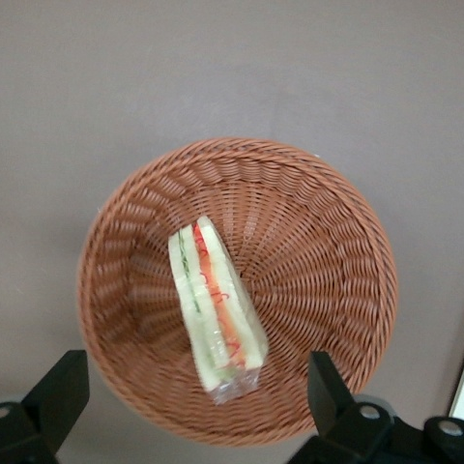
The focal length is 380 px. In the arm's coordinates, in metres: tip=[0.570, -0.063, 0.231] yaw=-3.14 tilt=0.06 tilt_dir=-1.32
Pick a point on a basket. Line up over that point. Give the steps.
Basket: pixel (342, 233)
Going straight down, the gripper lands at: (215, 281)
Error right in the picture ≈ 0.119 m
Error up in the picture ≈ 0.033 m
Picture right, in the arm's axes = (cos(yaw), sin(yaw)) = (cos(-3.14), sin(-3.14)) = (-1.000, -0.002)
Picture up, in the arm's axes = (-sin(yaw), cos(yaw)) = (0.002, -1.000)
Move = error right × picture right + error up × picture up = 0.119 × (-1.000, -0.002) + 0.033 × (0.002, -1.000) = (-0.119, -0.033) m
New position = tip + move = (0.570, -0.063) + (-0.119, -0.033) = (0.451, -0.096) m
Length of the move = √((-0.119)² + (-0.033)²) = 0.123 m
Lined up before moving (within 0.02 m)? 0.123 ≥ 0.02, so no
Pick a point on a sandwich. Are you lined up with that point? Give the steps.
Sandwich: pixel (217, 312)
Going straight down, the gripper lands at: (215, 281)
Error right in the picture ≈ 0.002 m
Error up in the picture ≈ -0.021 m
Picture right, in the arm's axes = (cos(yaw), sin(yaw)) = (cos(-3.14), sin(-3.14)) = (-1.000, -0.002)
Picture up, in the arm's axes = (-sin(yaw), cos(yaw)) = (0.002, -1.000)
Move = error right × picture right + error up × picture up = 0.002 × (-1.000, -0.002) + (-0.021) × (0.002, -1.000) = (-0.002, 0.021) m
New position = tip + move = (0.570, -0.063) + (-0.002, 0.021) = (0.568, -0.042) m
Length of the move = √((-0.002)² + 0.021²) = 0.021 m
Lined up (within 0.02 m)? 0.021 ≥ 0.02, so no
